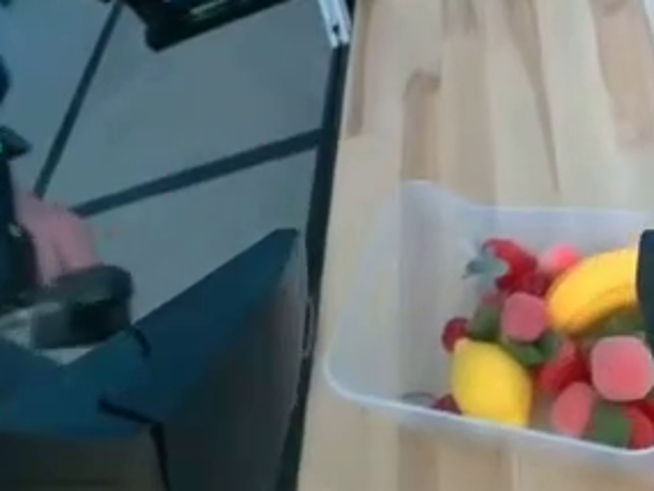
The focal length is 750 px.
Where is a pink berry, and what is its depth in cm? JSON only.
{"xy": [620, 359], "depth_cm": 37.6}
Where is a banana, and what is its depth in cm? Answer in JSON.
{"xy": [595, 290], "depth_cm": 42.2}
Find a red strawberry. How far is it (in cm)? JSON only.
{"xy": [457, 329], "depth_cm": 45.8}
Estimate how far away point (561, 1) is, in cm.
64.1
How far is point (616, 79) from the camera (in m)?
0.560
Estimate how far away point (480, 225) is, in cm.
52.9
